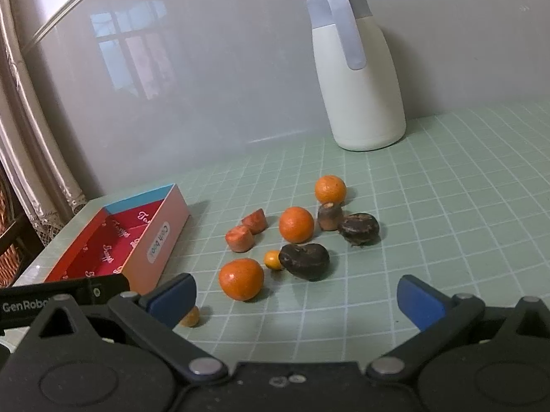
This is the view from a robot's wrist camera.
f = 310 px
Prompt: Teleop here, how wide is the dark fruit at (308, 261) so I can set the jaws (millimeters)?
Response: ~31 mm

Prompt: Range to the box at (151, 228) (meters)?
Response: ~0.355 m

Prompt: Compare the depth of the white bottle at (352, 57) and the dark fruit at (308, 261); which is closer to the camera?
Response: The dark fruit

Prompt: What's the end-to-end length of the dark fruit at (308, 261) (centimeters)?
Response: ~4.5 cm

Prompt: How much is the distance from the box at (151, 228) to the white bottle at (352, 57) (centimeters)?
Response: ~33.4 cm

